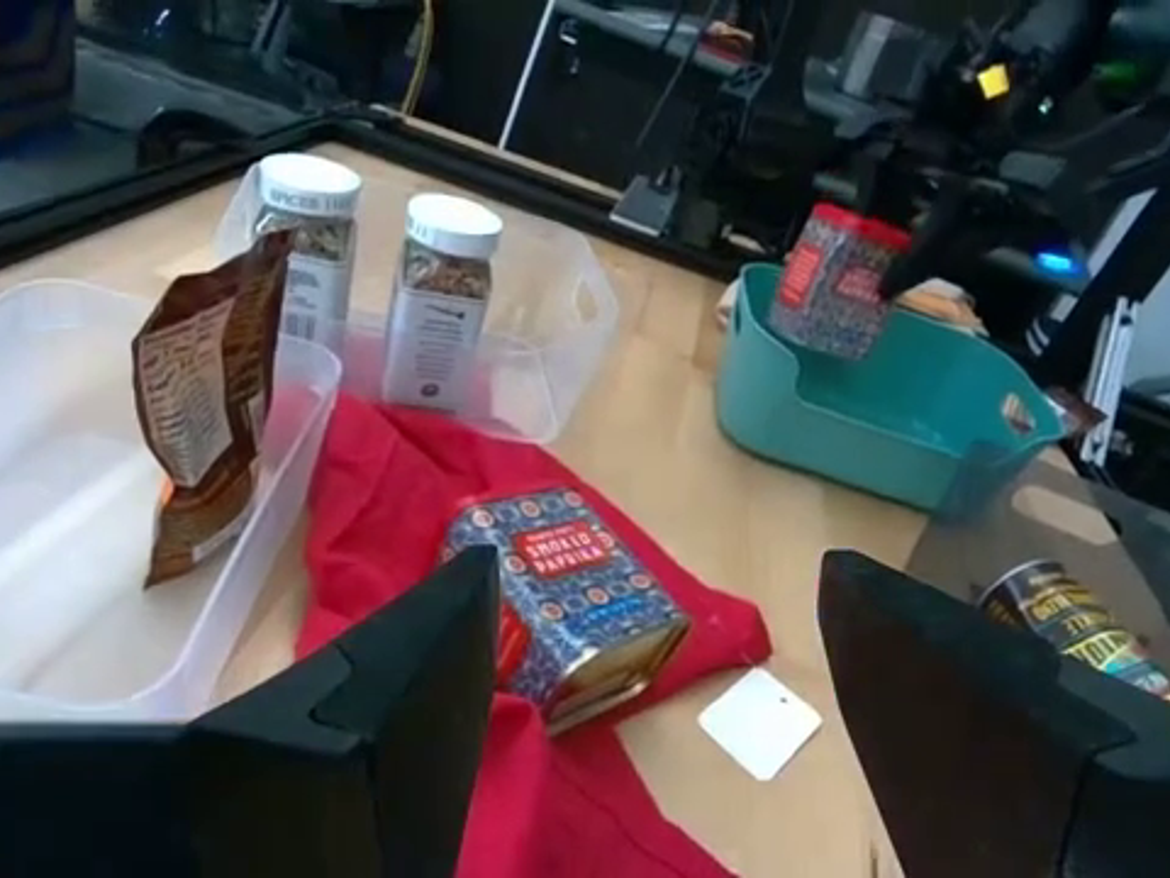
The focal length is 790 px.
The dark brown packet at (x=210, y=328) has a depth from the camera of 258 mm.
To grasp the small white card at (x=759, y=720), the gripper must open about 34 mm.
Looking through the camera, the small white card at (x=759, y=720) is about 322 mm away.
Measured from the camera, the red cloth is 230 mm away.
